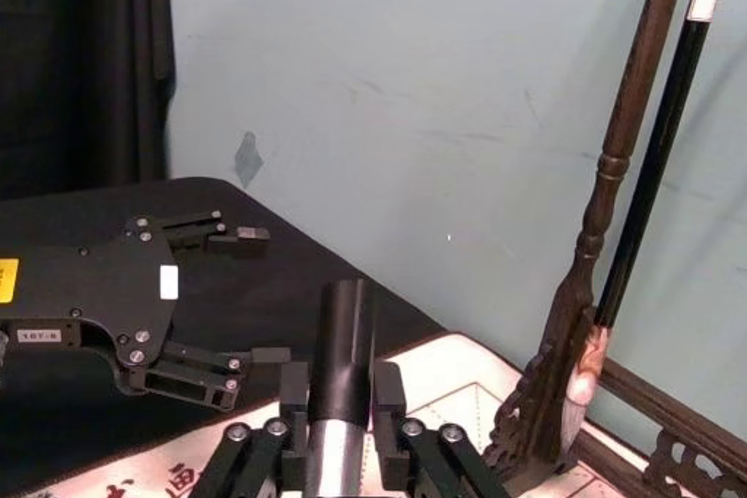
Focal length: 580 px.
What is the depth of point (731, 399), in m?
0.333
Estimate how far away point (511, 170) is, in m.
0.434
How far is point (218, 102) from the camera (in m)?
0.785
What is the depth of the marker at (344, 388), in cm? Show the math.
Physical size ~ 1.7 cm
Edge pixels: (310, 386), (370, 390)
Size in pixels = sqrt((370 - 310)**2 + (390 - 386)**2) = 60 px
Distance = focal length * physical size / size in pixels = 580 * 1.7 / 60 = 16.4 cm
